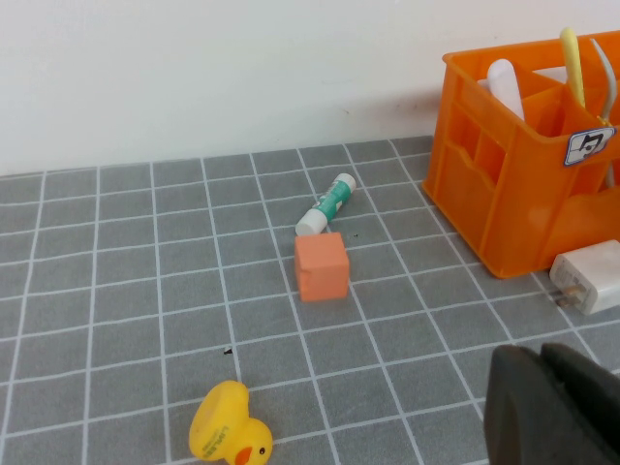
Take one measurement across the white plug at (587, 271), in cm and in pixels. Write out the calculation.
Physical size ~ 5.1 cm
Opposite edges: (581, 248), (598, 311)
Size in the image = sqrt((598 - 581)**2 + (311 - 248)**2) = 65 px
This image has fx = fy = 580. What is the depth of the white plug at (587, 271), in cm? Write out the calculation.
Distance = focal length * physical size / size in the image = 580 * 5.1 / 65 = 45.5 cm
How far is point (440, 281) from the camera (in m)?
0.490
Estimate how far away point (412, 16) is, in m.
0.574
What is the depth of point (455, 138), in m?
0.509
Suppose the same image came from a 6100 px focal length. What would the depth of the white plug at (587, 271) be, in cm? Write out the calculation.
Distance = focal length * physical size / size in the image = 6100 * 5.1 / 65 = 478.6 cm
